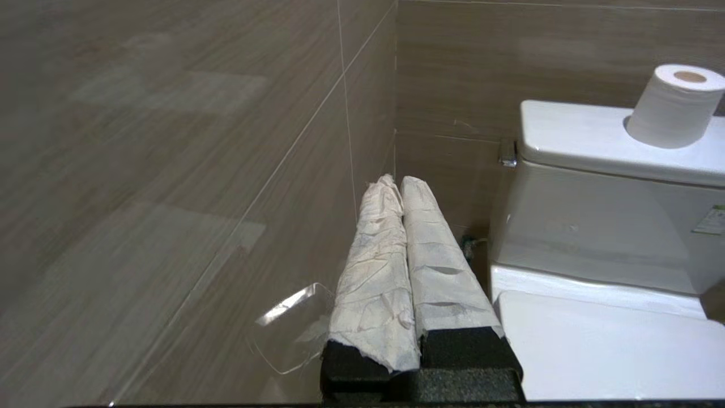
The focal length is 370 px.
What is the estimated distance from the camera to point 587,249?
674 mm

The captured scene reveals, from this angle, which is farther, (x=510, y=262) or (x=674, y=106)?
(x=510, y=262)

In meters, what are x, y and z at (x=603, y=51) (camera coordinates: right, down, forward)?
(0.434, -0.283, 0.665)

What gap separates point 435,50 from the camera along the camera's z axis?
729 millimetres

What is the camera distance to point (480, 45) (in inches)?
27.75

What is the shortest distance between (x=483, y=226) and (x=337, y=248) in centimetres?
55.7

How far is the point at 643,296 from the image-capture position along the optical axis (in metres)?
0.72

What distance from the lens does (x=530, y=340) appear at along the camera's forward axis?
650mm

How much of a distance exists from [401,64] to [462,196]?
0.36 m

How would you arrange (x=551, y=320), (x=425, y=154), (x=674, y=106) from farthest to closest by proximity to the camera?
(x=425, y=154)
(x=551, y=320)
(x=674, y=106)

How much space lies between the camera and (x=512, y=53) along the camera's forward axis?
2.299 feet

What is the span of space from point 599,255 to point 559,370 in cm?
22.4

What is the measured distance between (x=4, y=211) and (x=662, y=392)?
79.6 cm

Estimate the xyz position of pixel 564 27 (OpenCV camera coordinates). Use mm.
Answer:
(358, -321, 655)

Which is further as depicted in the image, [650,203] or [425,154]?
[425,154]

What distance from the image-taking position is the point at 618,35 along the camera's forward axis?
0.64 m

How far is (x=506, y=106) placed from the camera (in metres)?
0.77

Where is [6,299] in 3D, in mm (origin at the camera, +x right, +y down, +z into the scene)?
(-143, 37, 145)

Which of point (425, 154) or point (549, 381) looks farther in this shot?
point (425, 154)

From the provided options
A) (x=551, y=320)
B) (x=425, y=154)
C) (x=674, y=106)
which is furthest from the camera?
(x=425, y=154)

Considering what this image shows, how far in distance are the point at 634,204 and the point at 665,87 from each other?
0.590 ft

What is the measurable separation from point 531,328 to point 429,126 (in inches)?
18.27

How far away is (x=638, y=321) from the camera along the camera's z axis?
67.0cm
